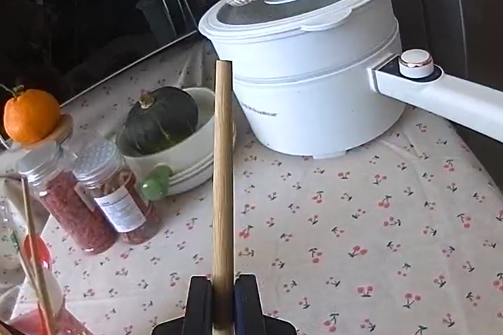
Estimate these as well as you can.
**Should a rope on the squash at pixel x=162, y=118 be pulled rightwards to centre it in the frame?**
yes

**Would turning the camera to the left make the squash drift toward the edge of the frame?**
no

